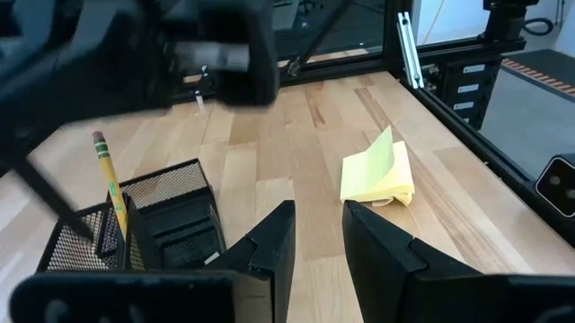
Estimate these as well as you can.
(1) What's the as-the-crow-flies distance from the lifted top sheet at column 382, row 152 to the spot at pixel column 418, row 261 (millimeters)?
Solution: 277 millimeters
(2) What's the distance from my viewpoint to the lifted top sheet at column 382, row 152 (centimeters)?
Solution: 32.6 centimeters
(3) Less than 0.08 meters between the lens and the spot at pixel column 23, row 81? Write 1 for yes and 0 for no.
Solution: 0
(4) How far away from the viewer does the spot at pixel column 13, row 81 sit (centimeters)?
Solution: 12.4 centimeters
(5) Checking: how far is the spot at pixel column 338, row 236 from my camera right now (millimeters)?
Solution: 298 millimeters
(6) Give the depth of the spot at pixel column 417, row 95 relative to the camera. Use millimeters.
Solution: 531 millimeters
